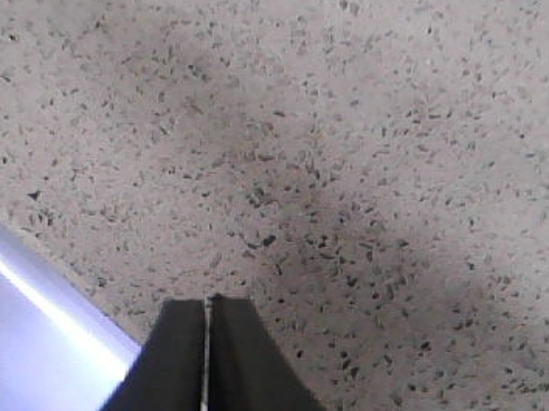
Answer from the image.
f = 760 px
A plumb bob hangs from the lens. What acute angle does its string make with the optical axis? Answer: 22°.
